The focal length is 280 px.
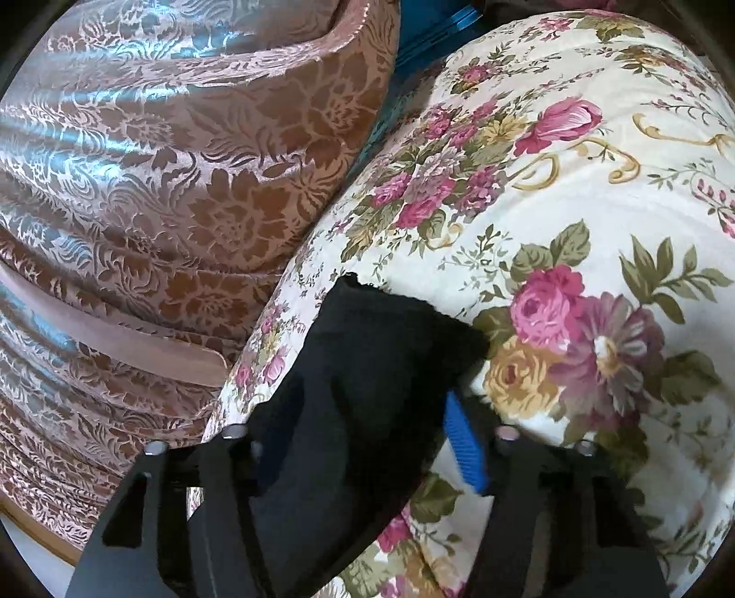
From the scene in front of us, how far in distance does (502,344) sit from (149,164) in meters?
0.50

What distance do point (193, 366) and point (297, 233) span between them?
339mm

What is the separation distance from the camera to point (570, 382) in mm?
73

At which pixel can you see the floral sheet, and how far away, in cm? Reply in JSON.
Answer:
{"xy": [597, 229], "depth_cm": 8.2}

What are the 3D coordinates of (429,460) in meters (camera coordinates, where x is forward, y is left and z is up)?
(0.106, -0.026, -0.065)

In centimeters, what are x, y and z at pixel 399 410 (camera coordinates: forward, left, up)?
(10.9, -1.3, -4.1)

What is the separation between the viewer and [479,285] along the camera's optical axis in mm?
134

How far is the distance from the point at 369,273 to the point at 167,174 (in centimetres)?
36.2

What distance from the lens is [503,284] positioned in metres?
0.12

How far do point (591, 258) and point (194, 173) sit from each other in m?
0.47

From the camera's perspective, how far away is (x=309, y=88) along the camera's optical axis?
0.914ft

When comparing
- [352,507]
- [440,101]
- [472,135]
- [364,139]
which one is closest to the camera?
[352,507]

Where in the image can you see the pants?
[367, 368]

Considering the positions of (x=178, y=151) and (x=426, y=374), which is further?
(x=178, y=151)

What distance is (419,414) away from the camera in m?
0.11

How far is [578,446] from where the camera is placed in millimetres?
60

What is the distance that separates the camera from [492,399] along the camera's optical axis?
98 mm

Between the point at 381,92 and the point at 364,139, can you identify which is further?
the point at 364,139

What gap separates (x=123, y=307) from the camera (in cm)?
39.9
